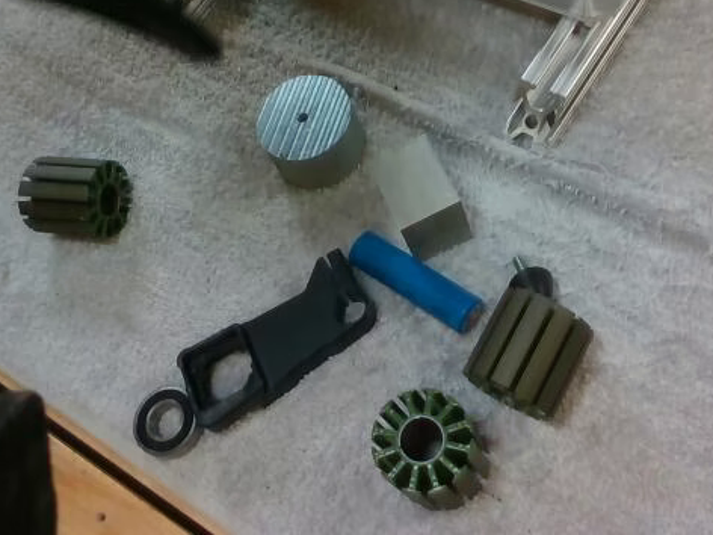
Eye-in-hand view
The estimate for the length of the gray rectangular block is 5 cm.
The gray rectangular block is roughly 3 cm across.
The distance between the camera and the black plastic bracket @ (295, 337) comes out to 42 cm.
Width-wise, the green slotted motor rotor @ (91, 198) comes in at 4 cm.
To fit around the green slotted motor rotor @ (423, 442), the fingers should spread 4 cm.
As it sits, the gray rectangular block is 4 cm tall.
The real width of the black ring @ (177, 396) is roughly 3 cm.
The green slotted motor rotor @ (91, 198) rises 4 cm from the work surface.
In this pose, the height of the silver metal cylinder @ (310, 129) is 3 cm.
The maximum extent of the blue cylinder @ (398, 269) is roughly 7 cm.
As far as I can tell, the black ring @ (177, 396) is 43 cm from the camera.
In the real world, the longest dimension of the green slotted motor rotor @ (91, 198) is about 6 cm.
